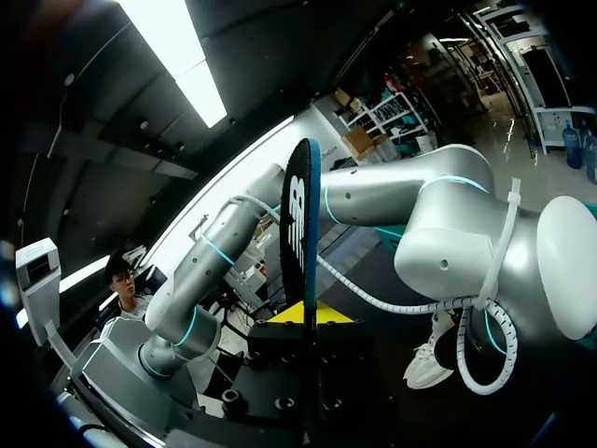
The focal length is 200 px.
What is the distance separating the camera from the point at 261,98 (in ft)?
12.705

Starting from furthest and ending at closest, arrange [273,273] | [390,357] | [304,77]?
[304,77] → [273,273] → [390,357]

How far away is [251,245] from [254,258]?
13.49 inches

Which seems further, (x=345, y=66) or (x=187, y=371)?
(x=345, y=66)

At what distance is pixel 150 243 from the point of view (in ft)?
13.439

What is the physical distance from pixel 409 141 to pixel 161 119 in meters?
4.435

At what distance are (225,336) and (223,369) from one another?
103.97 inches

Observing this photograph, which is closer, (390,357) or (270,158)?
(390,357)

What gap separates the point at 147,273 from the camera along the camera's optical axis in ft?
6.407

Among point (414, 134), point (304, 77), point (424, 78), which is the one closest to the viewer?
point (424, 78)

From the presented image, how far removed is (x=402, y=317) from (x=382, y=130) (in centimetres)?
409.5

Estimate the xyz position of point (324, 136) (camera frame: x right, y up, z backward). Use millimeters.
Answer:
(330, 2406, -4662)

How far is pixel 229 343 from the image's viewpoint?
2820mm

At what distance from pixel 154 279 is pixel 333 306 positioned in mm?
2549

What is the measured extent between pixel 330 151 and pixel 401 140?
156.9 cm

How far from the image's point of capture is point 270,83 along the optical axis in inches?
135.85

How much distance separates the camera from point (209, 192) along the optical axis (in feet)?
14.317

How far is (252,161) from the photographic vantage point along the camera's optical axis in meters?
4.458

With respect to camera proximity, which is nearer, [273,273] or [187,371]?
[187,371]

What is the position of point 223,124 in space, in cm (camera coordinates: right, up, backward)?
(-204.2, 244.6, -375.7)

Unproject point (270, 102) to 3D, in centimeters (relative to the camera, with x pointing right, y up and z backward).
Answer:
(-103.0, 325.8, -416.9)

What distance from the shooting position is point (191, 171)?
3757 millimetres

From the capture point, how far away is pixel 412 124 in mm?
2811
